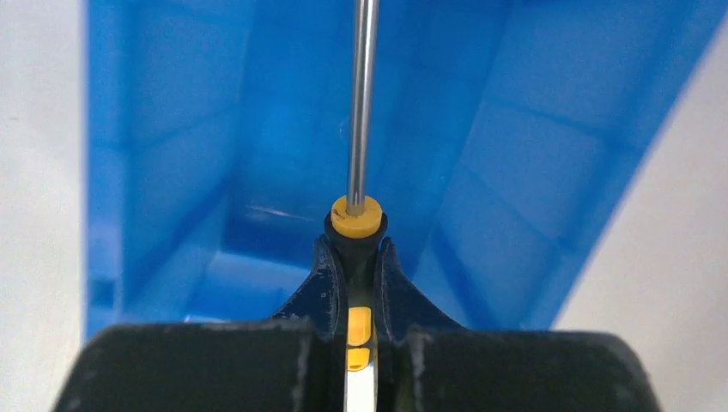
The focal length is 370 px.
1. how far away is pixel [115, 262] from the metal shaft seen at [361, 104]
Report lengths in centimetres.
approximately 9.8 centimetres
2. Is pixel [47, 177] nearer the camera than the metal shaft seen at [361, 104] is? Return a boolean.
false
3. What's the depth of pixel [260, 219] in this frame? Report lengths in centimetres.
approximately 22.1 centimetres
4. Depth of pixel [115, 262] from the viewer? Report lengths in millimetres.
approximately 124 millimetres
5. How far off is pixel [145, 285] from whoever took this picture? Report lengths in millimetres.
approximately 144 millimetres
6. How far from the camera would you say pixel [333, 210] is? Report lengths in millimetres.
approximately 123 millimetres
